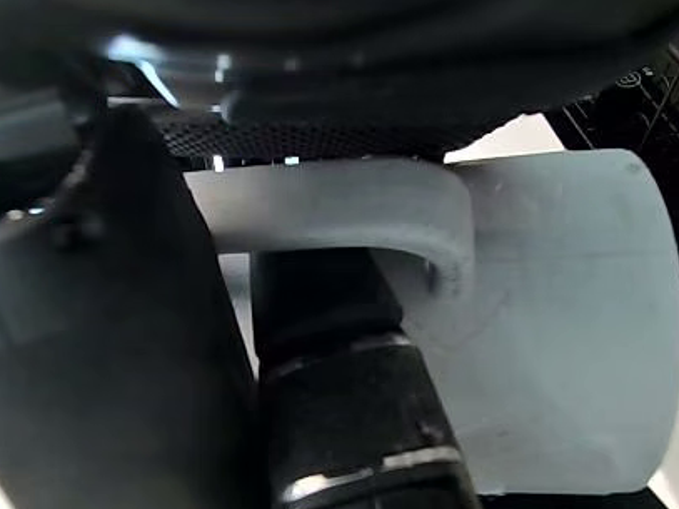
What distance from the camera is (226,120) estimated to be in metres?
0.062

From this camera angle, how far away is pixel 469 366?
74 mm

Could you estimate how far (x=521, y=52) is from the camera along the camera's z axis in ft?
0.175

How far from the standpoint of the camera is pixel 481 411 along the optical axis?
7.3 cm

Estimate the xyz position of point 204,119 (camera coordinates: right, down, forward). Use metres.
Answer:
(-0.017, -0.016, 0.063)

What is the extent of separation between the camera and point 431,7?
48mm

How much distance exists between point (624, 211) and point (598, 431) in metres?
0.033

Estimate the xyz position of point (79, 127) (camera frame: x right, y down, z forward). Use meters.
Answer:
(-0.024, -0.012, 0.047)

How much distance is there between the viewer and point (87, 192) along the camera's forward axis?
0.153ft

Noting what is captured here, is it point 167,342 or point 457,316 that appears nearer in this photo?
point 167,342

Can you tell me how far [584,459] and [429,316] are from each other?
0.106ft

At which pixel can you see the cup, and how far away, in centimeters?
[578,337], 7.7 centimeters

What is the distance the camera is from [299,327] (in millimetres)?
60

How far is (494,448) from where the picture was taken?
0.074 m

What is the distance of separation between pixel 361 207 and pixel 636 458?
2.20 inches

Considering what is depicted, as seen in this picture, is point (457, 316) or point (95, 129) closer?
point (95, 129)

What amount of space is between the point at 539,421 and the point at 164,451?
53 millimetres
